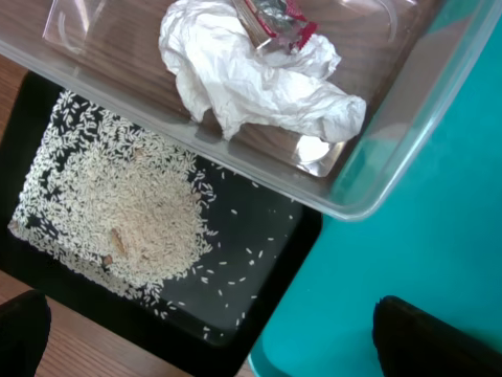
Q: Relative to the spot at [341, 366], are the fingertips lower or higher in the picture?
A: higher
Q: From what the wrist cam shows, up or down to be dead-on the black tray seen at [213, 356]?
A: down
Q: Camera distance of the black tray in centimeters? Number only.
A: 32.1
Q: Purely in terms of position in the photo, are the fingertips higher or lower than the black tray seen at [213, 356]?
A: higher
